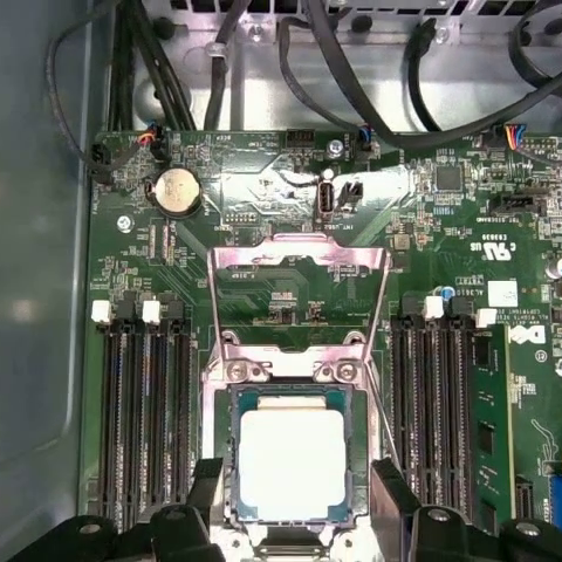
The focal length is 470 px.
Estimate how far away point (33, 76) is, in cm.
16.5
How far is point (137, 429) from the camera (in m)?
0.196
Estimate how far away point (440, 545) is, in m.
0.093
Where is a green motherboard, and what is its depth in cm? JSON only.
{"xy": [492, 245], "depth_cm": 20.8}
